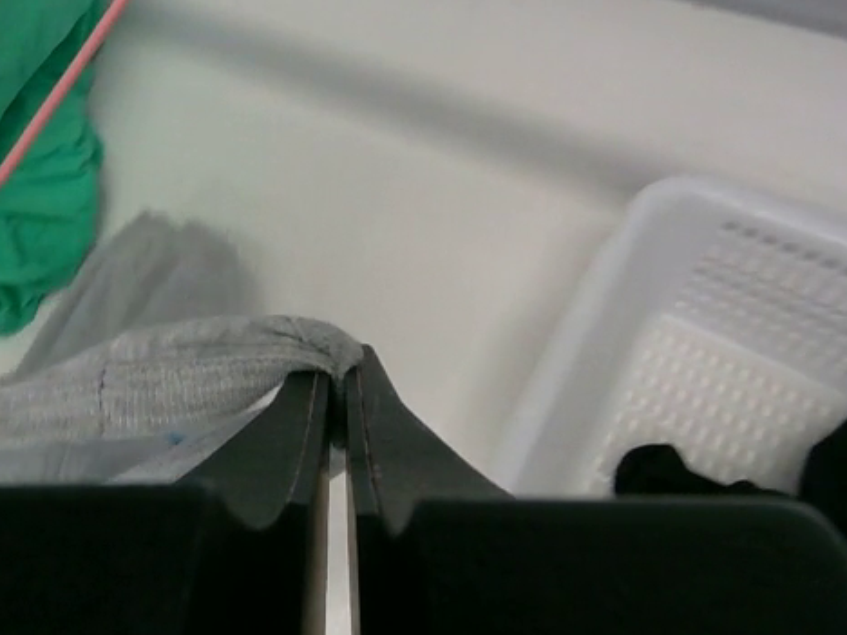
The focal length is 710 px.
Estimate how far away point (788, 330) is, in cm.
41.8
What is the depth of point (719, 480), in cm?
41.2
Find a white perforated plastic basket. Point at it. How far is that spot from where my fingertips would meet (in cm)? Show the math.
Where the fingertips would meet: pixel (337, 364), depth ≈ 14.9 cm
White perforated plastic basket: pixel (733, 321), depth ≈ 43.5 cm
Forward = object depth − fingertip depth = 43.5 − 14.9 = 28.6 cm
Right of the fingertips ≈ 24.3 cm
Down from the fingertips ≈ 0.7 cm
Straight-line distance = √(forward² + right² + down²) = √(28.6² + 24.3² + 0.7²) = 37.5 cm
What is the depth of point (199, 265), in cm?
52.2
